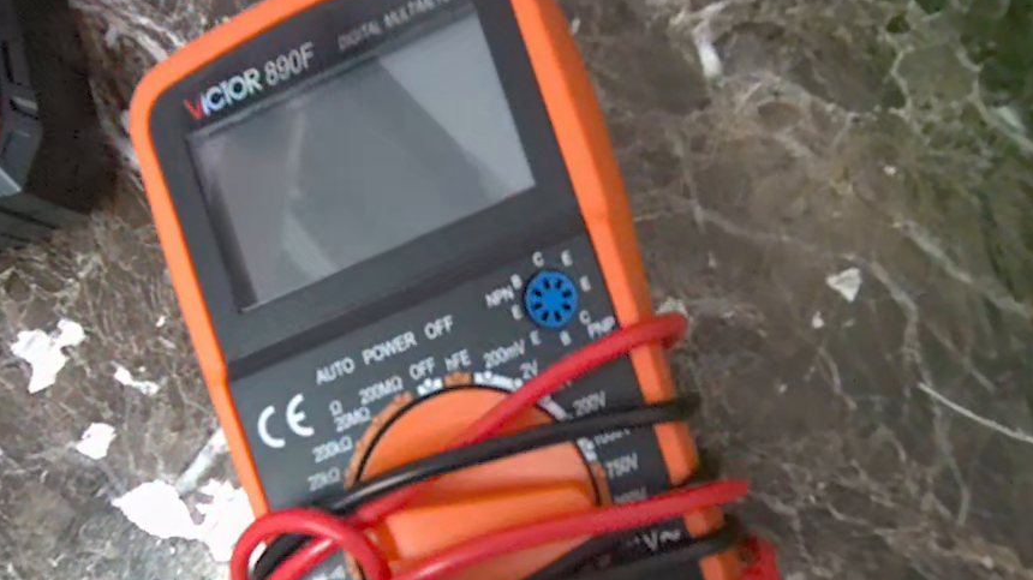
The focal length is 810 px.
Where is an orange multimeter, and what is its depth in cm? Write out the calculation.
Pixel: (375, 150)
Edges: (237, 574), (688, 402)
Span in the image = sqrt((688 - 237)**2 + (574 - 402)**2) = 483 px
Real span ~ 8.1 cm
Depth = focal length * real span / span in the image = 810 * 8.1 / 483 = 13.6 cm
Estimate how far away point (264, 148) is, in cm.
14.1
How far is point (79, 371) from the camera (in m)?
0.193
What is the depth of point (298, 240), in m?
0.138
